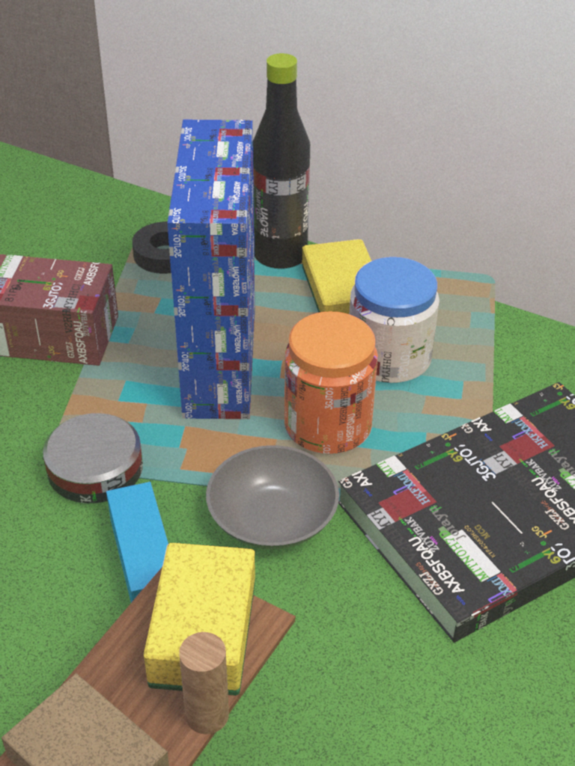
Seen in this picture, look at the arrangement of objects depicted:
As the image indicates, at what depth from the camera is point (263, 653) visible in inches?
31.66

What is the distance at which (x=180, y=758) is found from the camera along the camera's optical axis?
745 millimetres

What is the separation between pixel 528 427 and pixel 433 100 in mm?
536

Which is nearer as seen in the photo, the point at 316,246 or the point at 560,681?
the point at 560,681

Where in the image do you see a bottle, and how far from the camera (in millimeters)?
(281,170), 1163 millimeters

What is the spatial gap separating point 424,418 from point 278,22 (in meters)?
0.625

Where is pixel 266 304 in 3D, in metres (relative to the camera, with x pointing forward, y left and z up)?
(1.203, 0.022, 0.082)

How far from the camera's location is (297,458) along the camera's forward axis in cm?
100.7

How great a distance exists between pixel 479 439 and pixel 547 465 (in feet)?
0.210

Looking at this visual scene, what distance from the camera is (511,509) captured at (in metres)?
0.966

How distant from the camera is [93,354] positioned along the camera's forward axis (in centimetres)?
112.0

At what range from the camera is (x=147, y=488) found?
0.966 metres

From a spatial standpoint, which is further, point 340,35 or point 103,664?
point 340,35

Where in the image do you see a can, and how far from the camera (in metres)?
(92,457), 0.992 metres

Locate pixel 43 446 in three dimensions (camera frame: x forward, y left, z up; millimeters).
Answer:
(1006, 214, -56)

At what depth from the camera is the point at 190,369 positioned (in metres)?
1.034

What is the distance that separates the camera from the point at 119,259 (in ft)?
4.137

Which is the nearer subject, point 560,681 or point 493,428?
point 560,681

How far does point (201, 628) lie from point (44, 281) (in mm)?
471
